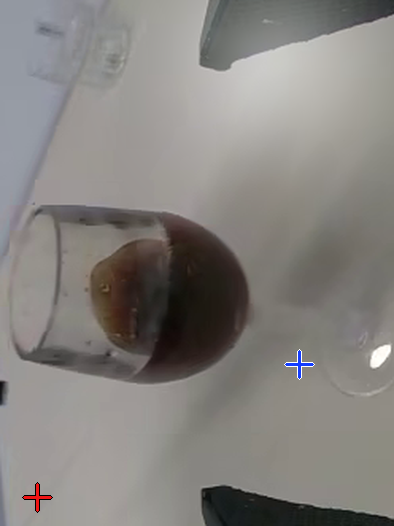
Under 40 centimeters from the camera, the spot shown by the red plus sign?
No.
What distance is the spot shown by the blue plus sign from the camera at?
Around 35.7 centimeters.
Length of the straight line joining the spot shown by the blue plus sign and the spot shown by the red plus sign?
Around 45.0 centimeters.
